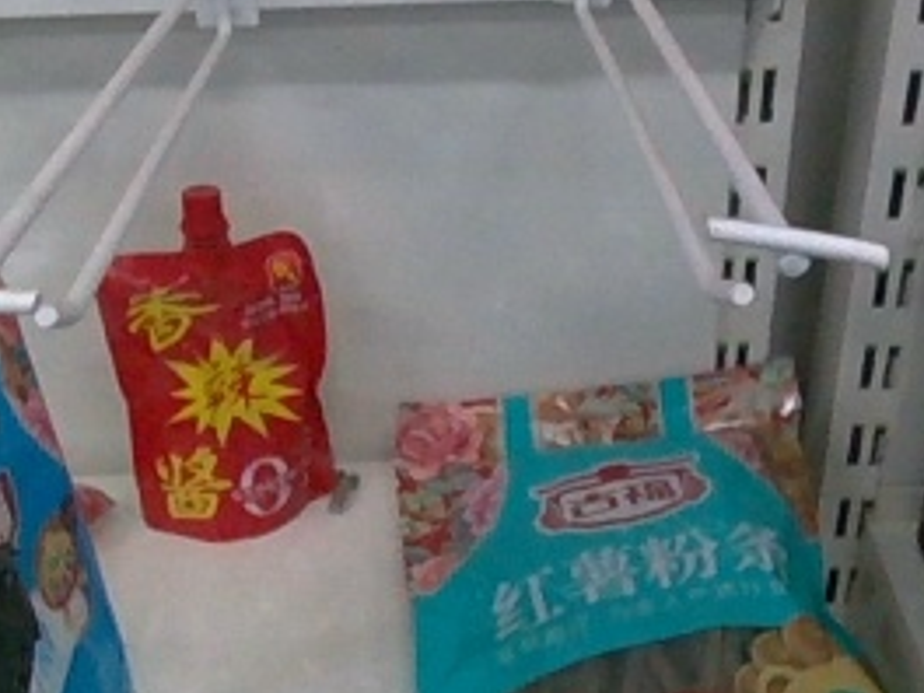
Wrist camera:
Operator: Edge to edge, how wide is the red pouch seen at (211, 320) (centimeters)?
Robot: The red pouch seen at (211, 320) has a width of 9.1 cm.
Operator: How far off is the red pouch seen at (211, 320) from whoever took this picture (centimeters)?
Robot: From the viewpoint of this photo, the red pouch seen at (211, 320) is 61.8 cm away.
